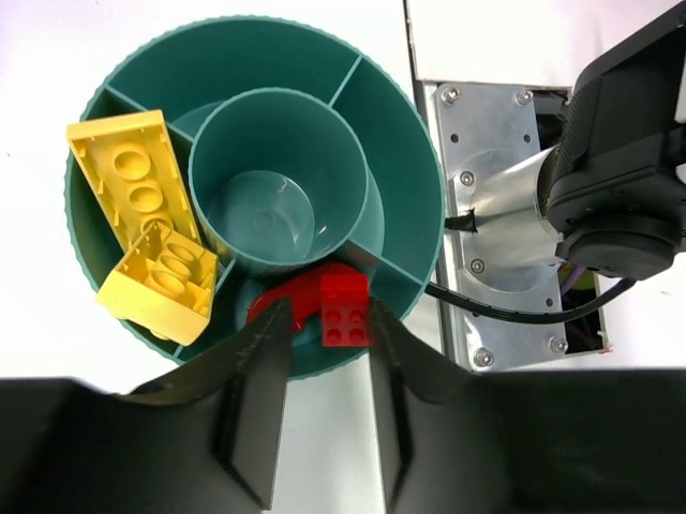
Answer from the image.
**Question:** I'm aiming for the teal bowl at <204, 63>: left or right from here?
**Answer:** left

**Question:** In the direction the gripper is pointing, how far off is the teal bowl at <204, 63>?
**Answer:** 10 cm

